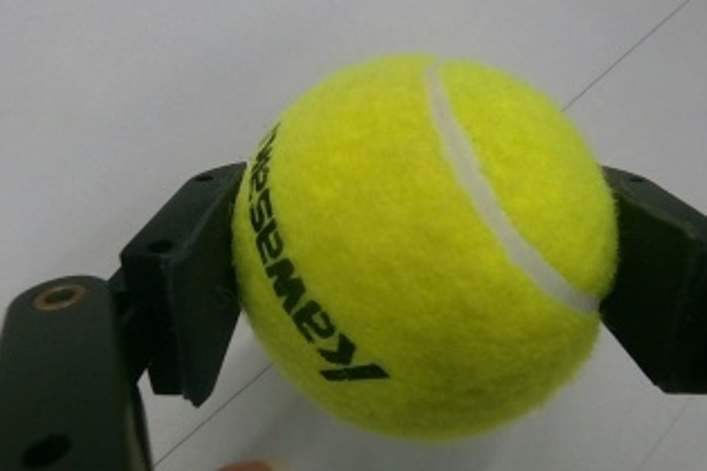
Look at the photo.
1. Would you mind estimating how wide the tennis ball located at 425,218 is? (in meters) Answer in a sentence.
The estimated width of the tennis ball located at 425,218 is 0.067 m.
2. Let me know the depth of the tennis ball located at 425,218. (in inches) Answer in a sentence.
From where the picture was taken, the tennis ball located at 425,218 is about 2.7 in away.
